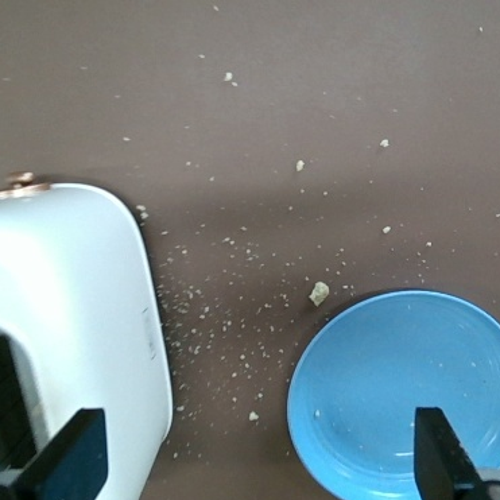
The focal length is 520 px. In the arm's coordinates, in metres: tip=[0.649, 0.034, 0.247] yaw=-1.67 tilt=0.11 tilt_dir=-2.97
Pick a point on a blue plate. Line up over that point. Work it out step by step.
Blue plate: pixel (403, 351)
Going straight down, the gripper lands at: (273, 236)
Gap right in the picture ≈ 0.106 m
Gap up in the picture ≈ -0.099 m
Picture right, in the arm's axes = (cos(yaw), sin(yaw)) = (cos(-1.67), sin(-1.67)) = (-0.099, -0.995)
Picture up, in the arm's axes = (-sin(yaw), cos(yaw)) = (0.995, -0.099)
Move = gap right × picture right + gap up × picture up = 0.106 × (-0.099, -0.995) + (-0.099) × (0.995, -0.099) = (-0.109, -0.096) m
Goal = tip + move = (0.649, 0.034) + (-0.109, -0.096) = (0.540, -0.062) m
Length of the move = √((-0.109)² + (-0.096)²) = 0.145 m
Lined up before moving (within 0.02 m)? 0.145 ≥ 0.02, so no
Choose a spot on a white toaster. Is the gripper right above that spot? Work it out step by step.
White toaster: pixel (23, 286)
Going straight down, the gripper lands at: (273, 236)
Gap right in the picture ≈ -0.121 m
Gap up in the picture ≈ 0.013 m, after correcting for the viewing angle (in raw pixels, the point is below the landing spot)
Picture right, in the arm's axes = (cos(yaw), sin(yaw)) = (cos(-1.67), sin(-1.67)) = (-0.099, -0.995)
Picture up, in the arm's axes = (-sin(yaw), cos(yaw)) = (0.995, -0.099)
Move = gap right × picture right + gap up × picture up = -0.121 × (-0.099, -0.995) + 0.013 × (0.995, -0.099) = (0.025, 0.119) m
Goal = tip + move = (0.649, 0.034) + (0.025, 0.119) = (0.674, 0.153) m
Length of the move = √(0.025² + 0.119²) = 0.122 m
Lined up (within 0.02 m)? 0.122 ≥ 0.02, so no
